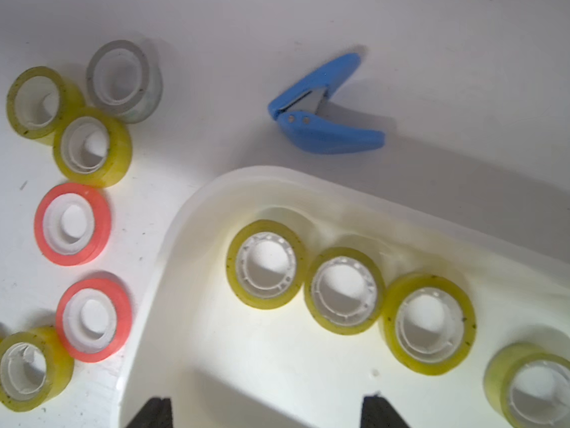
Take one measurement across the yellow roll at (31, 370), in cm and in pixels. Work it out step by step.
True size ≈ 4.7 cm
Opposite edges: (10, 336), (48, 399)
Size in pixels = √((48 - 10)² + (399 - 336)²) = 74 px
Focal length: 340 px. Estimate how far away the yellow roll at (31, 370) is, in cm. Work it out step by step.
Depth = focal length × true size / size in pixels = 340 × 4.7 / 74 = 21.6 cm
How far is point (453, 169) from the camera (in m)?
0.20
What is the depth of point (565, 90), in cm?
19.7
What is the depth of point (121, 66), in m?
0.24
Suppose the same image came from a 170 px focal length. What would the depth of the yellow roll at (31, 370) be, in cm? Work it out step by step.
Depth = focal length × true size / size in pixels = 170 × 4.7 / 74 = 10.8 cm
